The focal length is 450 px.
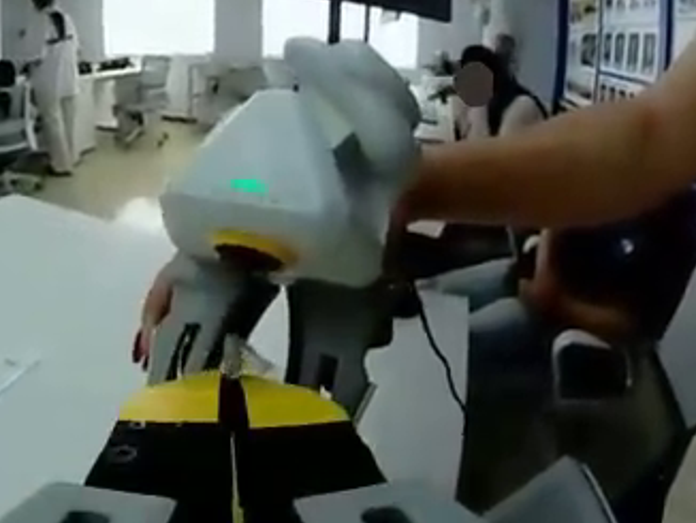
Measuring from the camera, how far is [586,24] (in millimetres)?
2998

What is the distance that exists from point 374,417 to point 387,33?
4343 millimetres

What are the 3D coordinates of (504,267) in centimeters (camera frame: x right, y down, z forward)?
(49.3, 3.8, 136.1)

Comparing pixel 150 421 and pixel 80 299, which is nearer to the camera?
pixel 150 421

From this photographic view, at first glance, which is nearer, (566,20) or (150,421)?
(150,421)

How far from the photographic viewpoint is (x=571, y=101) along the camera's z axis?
347.9 cm

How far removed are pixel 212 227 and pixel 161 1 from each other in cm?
550.3

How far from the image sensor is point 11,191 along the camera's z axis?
2.65 meters

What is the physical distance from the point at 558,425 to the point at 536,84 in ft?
12.34

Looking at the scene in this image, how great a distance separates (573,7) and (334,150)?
4361mm

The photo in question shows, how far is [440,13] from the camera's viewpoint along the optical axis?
997mm

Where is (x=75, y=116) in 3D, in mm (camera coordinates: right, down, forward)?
(-2266, -1171, 3141)

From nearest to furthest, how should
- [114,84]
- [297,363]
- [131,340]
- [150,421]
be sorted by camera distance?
[150,421] < [297,363] < [131,340] < [114,84]

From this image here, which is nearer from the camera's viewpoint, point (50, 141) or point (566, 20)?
point (50, 141)

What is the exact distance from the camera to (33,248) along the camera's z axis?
2.571 feet

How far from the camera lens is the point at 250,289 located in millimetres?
184

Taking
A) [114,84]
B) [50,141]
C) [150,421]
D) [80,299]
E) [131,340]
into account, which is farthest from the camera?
[114,84]

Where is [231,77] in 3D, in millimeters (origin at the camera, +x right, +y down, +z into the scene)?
(-1198, -1936, 4374)

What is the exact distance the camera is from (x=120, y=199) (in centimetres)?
285.6

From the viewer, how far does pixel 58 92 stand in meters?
2.67

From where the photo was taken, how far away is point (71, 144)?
3.07 metres

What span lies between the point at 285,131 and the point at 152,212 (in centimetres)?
294.0

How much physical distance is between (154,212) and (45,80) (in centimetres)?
136.5
